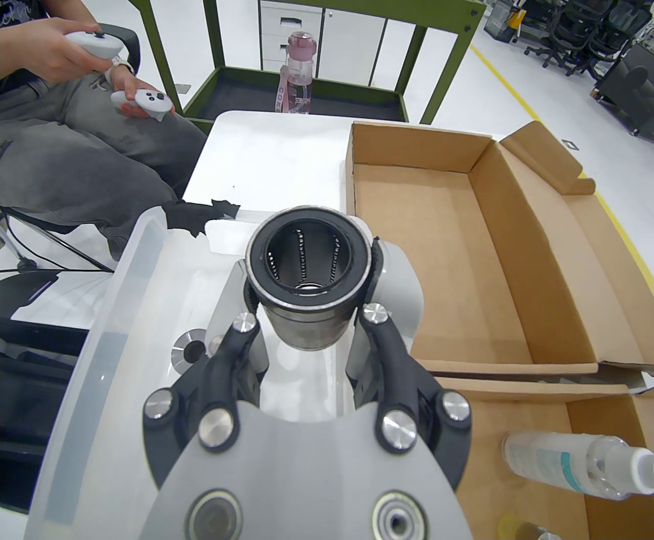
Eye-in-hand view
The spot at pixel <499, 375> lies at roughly 18 cm from the camera.
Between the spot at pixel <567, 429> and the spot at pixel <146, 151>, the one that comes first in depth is the spot at pixel <567, 429>.
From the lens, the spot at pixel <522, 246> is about 28 cm away.
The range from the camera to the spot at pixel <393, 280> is 10 cm.
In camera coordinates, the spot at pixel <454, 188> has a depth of 38 cm.
